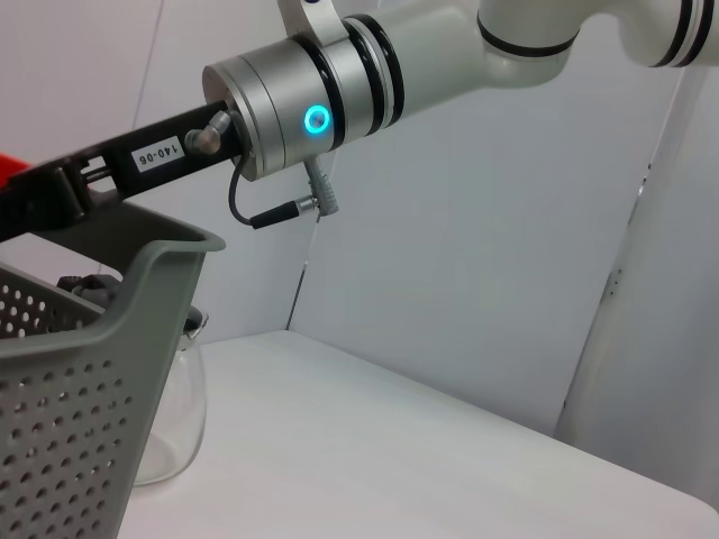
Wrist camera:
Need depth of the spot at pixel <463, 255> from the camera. 93.9 cm
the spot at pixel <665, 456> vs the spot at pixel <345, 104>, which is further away The spot at pixel <665, 456>
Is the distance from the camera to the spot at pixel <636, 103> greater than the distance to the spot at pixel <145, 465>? Yes
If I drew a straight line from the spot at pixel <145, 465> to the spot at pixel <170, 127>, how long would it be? 28.0 cm
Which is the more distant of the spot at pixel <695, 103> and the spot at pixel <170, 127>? The spot at pixel <695, 103>
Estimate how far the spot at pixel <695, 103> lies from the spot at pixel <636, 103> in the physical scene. 7.3 cm
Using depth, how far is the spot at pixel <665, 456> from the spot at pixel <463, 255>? 36.8 cm
